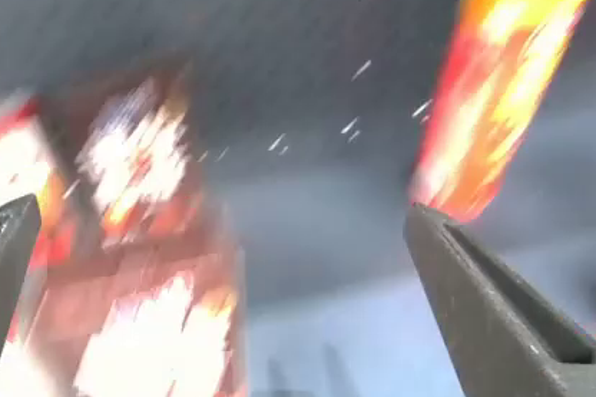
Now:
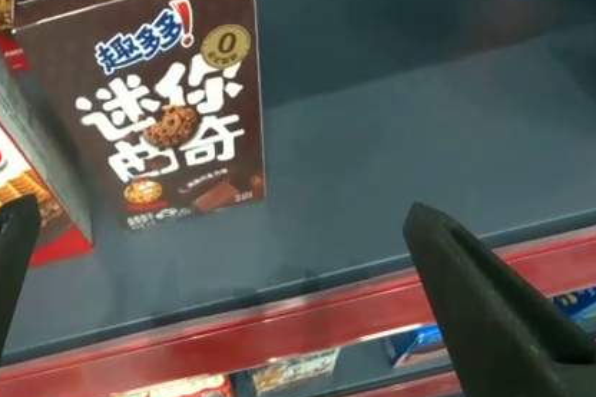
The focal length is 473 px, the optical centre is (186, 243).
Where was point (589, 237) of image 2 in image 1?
out of view
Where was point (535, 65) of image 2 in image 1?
hidden
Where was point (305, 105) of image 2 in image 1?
[276, 323]
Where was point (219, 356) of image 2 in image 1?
out of view
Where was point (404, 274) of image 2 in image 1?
out of view
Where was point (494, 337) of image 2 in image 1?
on the gripper
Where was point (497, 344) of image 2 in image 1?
on the gripper
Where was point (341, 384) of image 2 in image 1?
out of view
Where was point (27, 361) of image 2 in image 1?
out of view
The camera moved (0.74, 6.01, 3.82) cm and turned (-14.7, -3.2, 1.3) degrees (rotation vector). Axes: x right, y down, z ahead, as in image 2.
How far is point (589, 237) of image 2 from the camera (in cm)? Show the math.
In image 1: out of view, so can't triangulate
Estimated depth ≈ 25.1 cm
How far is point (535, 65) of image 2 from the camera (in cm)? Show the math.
In image 1: hidden, so can't triangulate
Estimated depth ≈ 30.4 cm
